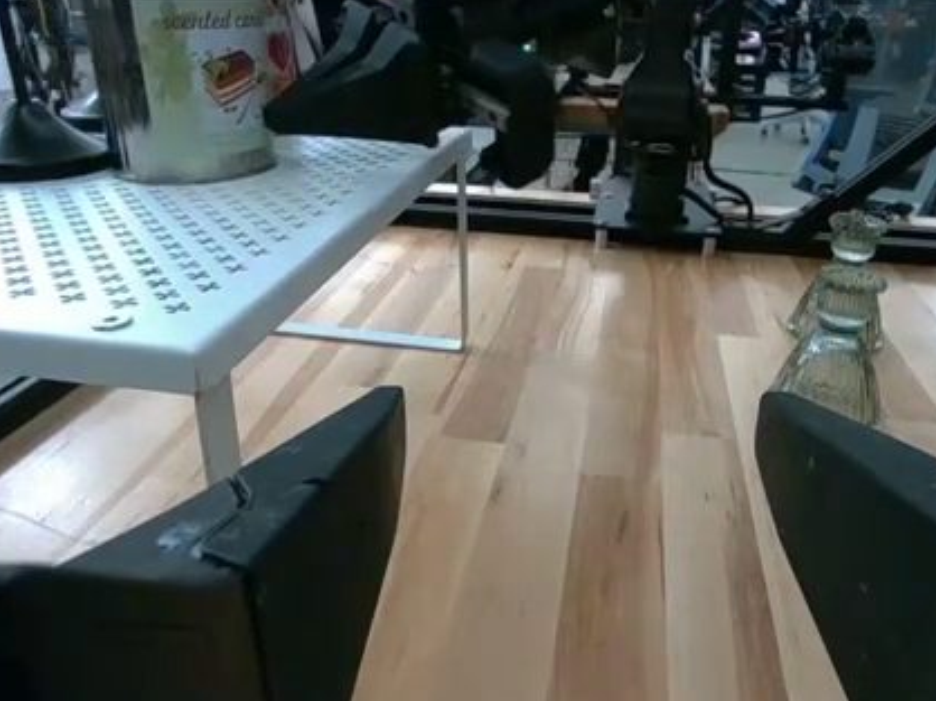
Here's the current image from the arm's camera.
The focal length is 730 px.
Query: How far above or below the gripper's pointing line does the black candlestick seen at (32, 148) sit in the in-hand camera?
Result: up by 1.0 cm
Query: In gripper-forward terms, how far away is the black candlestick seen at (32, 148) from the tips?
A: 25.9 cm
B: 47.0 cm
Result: A: 25.9 cm
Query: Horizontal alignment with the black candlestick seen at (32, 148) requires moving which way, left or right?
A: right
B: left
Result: B: left
